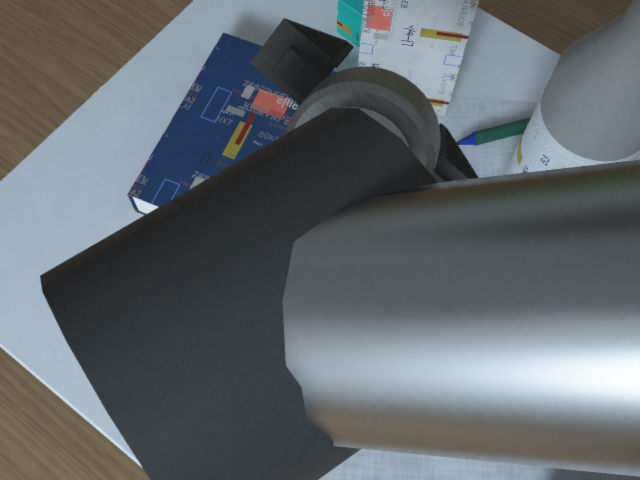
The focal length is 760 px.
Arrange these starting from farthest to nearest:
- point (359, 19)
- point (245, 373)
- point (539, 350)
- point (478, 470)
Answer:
point (359, 19)
point (478, 470)
point (245, 373)
point (539, 350)

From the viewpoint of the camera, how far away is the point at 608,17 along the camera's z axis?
1.66 m

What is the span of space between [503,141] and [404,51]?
0.13 m

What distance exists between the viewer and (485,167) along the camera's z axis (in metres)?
0.67

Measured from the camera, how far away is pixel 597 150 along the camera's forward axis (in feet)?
1.61

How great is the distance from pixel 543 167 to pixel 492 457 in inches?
15.96

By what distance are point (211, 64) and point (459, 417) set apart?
0.56 metres

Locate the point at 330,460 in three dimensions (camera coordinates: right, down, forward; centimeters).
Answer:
(0.3, 5.6, 19.4)

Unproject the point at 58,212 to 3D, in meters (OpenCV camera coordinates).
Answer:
(-0.222, -0.023, 0.648)

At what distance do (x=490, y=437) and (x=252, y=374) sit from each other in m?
0.05

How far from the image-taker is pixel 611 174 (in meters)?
0.15

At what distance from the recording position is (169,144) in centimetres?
63.8

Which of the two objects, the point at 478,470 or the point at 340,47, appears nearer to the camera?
the point at 340,47

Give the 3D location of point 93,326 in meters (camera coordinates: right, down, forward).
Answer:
(-0.051, 0.019, 0.170)

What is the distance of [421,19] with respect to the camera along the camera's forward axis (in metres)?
0.58

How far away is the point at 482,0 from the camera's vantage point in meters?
1.68

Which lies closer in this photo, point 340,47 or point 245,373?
point 245,373

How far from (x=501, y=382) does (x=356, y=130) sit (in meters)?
0.08

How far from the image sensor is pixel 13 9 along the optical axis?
5.417ft

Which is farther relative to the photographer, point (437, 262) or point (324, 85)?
point (324, 85)

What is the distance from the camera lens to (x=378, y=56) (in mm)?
629

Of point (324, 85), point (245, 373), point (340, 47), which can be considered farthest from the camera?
point (340, 47)

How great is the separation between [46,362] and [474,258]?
51.5cm
